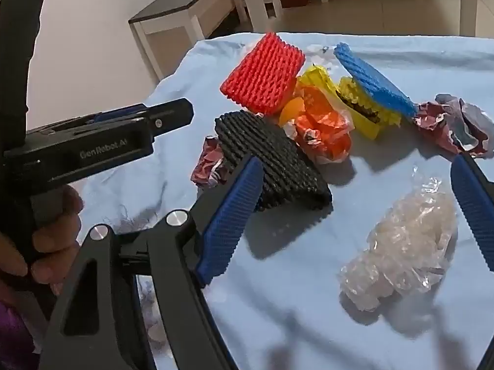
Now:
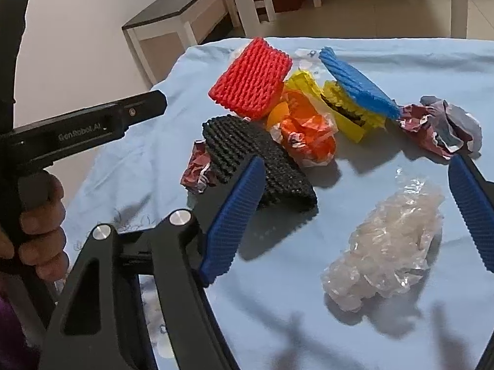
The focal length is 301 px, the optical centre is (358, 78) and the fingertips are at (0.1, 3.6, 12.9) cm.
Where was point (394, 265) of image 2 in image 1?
[414, 264]
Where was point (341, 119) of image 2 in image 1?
[356, 116]
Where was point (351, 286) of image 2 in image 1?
[370, 285]
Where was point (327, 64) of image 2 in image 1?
[342, 60]
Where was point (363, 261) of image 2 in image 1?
[383, 260]
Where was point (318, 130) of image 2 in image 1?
[334, 127]
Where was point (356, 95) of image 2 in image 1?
[373, 91]
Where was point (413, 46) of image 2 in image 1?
[426, 44]
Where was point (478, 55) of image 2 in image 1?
[491, 54]
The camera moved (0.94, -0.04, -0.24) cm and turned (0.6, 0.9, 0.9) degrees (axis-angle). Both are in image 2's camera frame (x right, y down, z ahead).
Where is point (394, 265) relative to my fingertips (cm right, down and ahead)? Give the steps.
Match in image 1: (414, 264)
Lens distortion: too large to triangulate
Depth by eye: about 13.4 cm
Right of the camera: about 1.9 cm
Down from the camera: about 9.7 cm
From the fingertips = (right, down, depth) - fingertips = (1.9, 9.7, 13.4) - (0.1, 3.6, 12.9) = (1.8, 6.1, 0.5) cm
Would the fingertips close on that exact spot? no
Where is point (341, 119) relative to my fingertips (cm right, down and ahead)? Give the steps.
Match in image 1: (356, 116)
Lens distortion: small
Without the rotation = (356, 116) rotated by (-0.6, -0.9, -0.9) degrees = (352, 119)
Disparity in x = 352 - 341 = 11 px
Pixels from centre = 352 - 358 = -6 px
Depth = (focal length * move right - pixels from centre * move ahead) / disparity = (301 * 0.94 - (-6) * (-0.24)) / 11 = (282.94 - 1.44) / 11 = 281.5 / 11 = 25.6 cm
Right of the camera = (x - centre x) * depth / focal length = (341 - 358) * 25.6 / 301 = -1.4 cm
Down from the camera = (y - centre y) * depth / focal length = (119 - 78) * 25.6 / 301 = 3.5 cm
From the fingertips = (right, down, depth) - fingertips = (-1.4, 3.5, 25.6) - (0.1, 3.6, 12.9) = (-1.5, -0.1, 12.7) cm
Would the fingertips close on that exact spot? no
